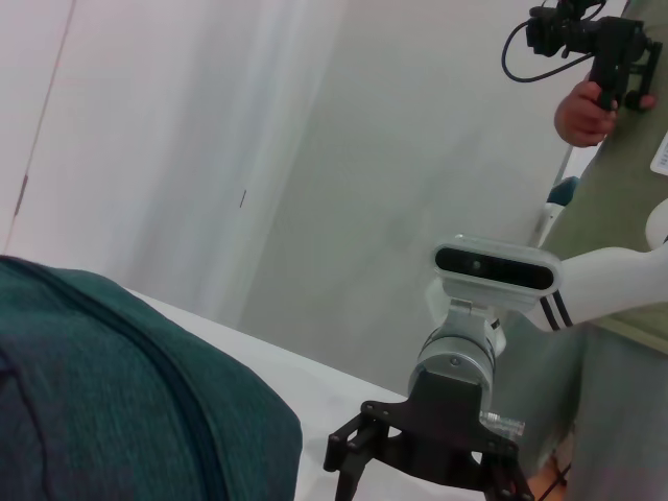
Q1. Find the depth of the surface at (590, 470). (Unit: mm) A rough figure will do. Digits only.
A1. 963

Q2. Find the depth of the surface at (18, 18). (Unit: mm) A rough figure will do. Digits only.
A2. 558

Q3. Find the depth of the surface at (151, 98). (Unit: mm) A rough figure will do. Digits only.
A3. 840

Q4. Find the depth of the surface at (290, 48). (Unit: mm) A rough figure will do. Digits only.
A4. 1340

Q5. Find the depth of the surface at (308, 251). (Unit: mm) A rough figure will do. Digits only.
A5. 1796

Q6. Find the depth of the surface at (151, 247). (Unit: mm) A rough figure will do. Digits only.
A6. 1024

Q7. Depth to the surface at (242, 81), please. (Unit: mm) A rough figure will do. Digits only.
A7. 1139

